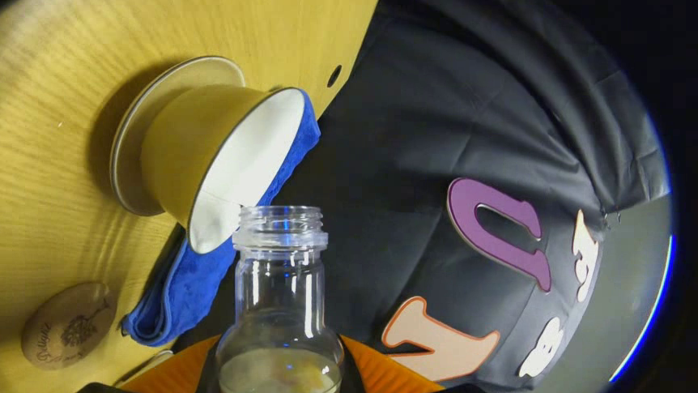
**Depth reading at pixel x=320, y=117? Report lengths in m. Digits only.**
0.563

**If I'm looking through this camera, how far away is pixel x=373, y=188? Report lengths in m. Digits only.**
0.510

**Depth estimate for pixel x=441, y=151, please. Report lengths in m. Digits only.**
0.553

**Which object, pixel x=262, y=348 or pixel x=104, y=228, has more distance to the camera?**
pixel x=104, y=228

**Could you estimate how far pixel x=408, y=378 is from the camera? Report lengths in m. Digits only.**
0.080

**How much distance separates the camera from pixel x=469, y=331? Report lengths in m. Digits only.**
0.420

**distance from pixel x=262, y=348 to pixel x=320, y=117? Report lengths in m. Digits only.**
0.555

